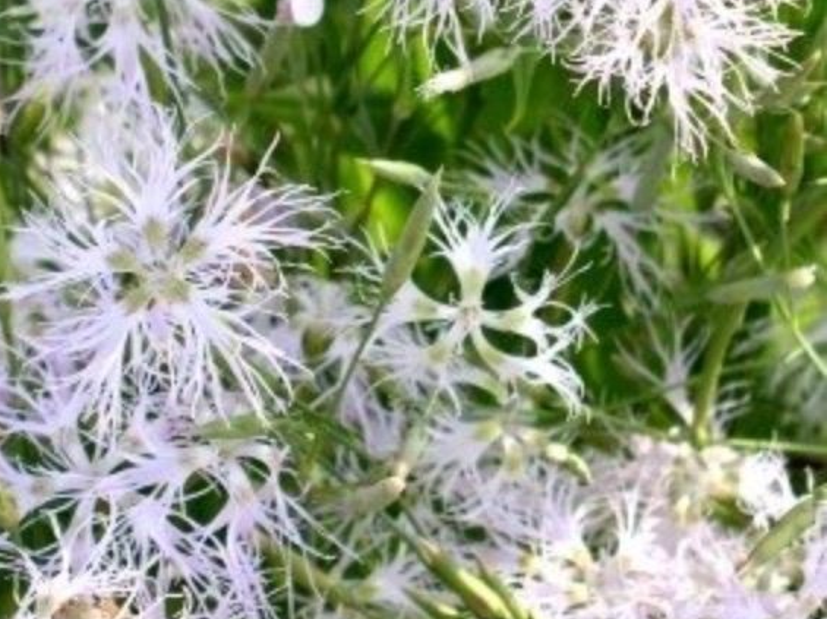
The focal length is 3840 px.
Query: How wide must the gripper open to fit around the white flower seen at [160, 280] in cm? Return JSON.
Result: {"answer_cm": 4.1}
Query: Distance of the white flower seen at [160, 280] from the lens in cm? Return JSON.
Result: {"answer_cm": 48.9}
